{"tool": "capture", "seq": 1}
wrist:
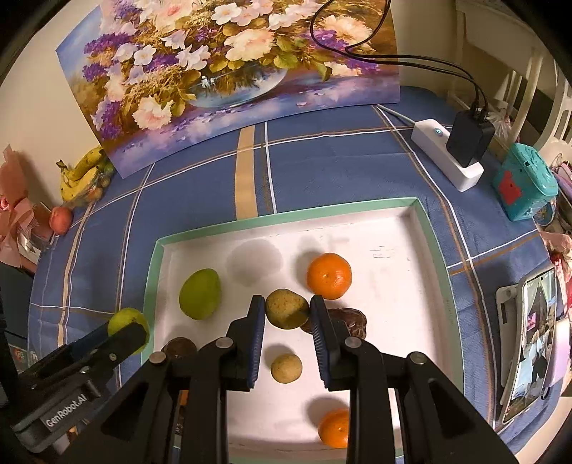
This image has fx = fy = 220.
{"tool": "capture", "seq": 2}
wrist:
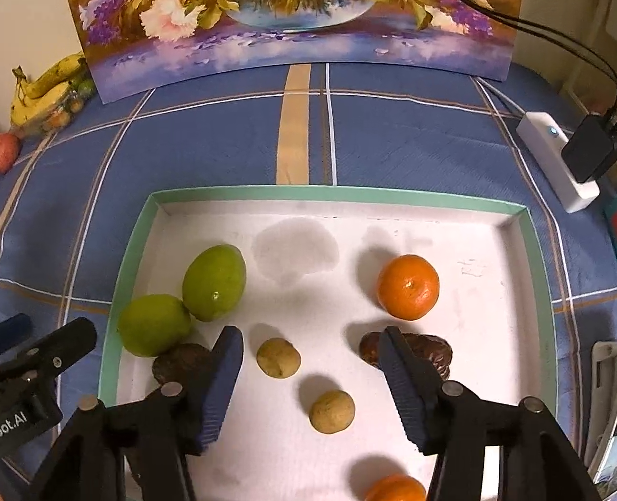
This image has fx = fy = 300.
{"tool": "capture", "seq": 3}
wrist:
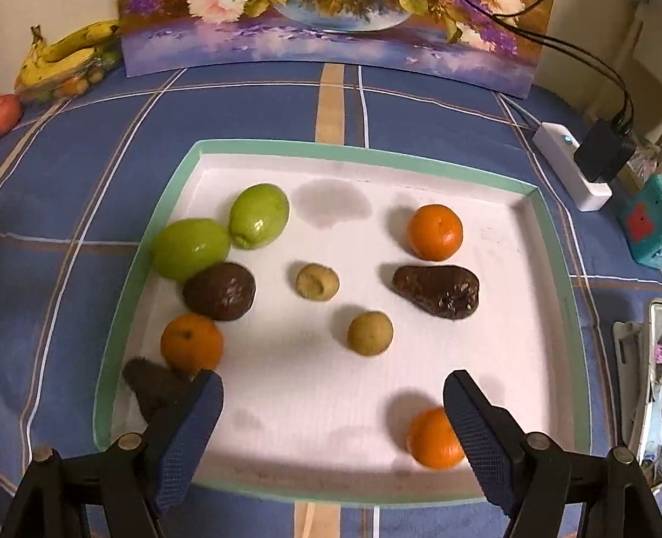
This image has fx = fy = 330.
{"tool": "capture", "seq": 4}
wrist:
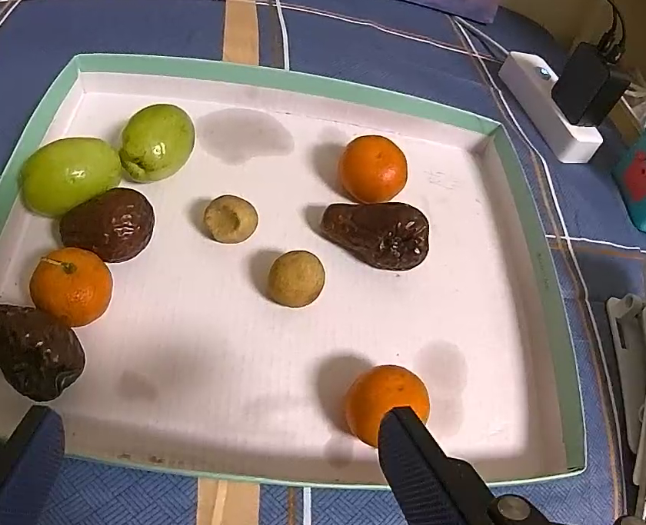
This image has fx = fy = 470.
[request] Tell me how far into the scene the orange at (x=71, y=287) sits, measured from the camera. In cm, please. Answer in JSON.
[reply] {"estimate_cm": 17.2}
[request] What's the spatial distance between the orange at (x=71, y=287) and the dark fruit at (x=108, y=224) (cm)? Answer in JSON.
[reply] {"estimate_cm": 3.5}
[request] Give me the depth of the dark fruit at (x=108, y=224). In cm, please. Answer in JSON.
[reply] {"estimate_cm": 19.2}
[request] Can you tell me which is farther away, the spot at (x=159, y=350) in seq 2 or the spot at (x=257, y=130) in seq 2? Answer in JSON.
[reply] {"estimate": "spot at (x=257, y=130) in seq 2"}
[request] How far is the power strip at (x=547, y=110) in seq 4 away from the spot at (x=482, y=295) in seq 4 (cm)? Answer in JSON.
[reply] {"estimate_cm": 21.9}
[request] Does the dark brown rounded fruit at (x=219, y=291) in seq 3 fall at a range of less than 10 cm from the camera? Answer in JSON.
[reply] {"estimate": false}
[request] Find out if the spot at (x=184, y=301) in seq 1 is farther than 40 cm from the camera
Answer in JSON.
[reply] {"estimate": false}
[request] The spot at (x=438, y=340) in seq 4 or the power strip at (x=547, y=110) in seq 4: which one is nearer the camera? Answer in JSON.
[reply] {"estimate": "spot at (x=438, y=340) in seq 4"}
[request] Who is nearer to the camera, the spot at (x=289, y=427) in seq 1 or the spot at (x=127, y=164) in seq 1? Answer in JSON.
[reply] {"estimate": "spot at (x=289, y=427) in seq 1"}
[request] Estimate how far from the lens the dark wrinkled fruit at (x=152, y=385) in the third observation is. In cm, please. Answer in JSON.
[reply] {"estimate_cm": 14.1}
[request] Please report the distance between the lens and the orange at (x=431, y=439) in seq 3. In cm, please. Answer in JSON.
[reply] {"estimate_cm": 14.5}
